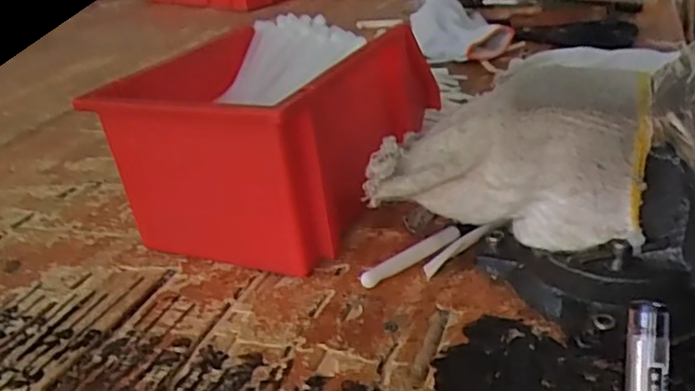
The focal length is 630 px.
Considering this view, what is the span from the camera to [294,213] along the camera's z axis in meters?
0.363

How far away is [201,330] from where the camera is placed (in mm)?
360

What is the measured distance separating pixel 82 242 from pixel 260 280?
0.539ft

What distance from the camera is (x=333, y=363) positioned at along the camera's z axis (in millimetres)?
320

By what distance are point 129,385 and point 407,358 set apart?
143 millimetres

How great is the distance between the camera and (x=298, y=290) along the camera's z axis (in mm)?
381

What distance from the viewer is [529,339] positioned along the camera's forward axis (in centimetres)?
32.2

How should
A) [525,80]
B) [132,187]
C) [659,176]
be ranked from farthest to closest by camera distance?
[132,187], [525,80], [659,176]

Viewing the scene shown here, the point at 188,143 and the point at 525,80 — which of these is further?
the point at 188,143

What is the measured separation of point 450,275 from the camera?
37.3 cm

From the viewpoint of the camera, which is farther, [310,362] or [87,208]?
[87,208]

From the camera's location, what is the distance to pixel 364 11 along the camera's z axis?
1.662 m

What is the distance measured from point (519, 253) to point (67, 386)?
0.834 ft

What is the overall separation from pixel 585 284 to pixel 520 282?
1.76 inches

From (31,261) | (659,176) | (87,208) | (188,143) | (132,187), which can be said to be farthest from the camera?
(87,208)

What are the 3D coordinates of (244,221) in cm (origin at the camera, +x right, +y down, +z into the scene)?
(-6.0, 1.5, 37.2)

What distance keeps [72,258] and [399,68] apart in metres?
0.278

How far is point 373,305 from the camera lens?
356 mm

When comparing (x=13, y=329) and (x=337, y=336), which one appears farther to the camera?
(x=13, y=329)

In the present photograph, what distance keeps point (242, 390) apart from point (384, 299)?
0.095 meters

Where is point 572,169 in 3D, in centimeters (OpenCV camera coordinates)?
(10.8, -1.2, 30.4)

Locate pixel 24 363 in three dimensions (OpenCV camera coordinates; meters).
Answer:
(-0.179, 0.093, 0.350)

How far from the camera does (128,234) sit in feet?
1.559
